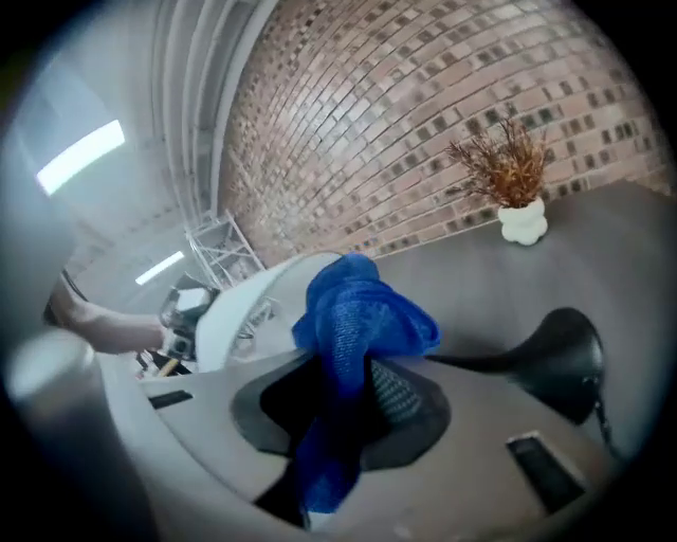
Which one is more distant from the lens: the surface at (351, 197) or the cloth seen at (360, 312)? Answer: It would be the surface at (351, 197).
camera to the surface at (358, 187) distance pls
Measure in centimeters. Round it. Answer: Looks like 73 cm.
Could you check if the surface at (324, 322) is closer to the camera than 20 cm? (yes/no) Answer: yes
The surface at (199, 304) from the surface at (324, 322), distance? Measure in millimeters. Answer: My estimate is 165 mm.
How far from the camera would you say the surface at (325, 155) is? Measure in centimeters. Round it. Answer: 72 cm from the camera.
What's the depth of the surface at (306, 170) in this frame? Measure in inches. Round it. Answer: About 33 in from the camera.
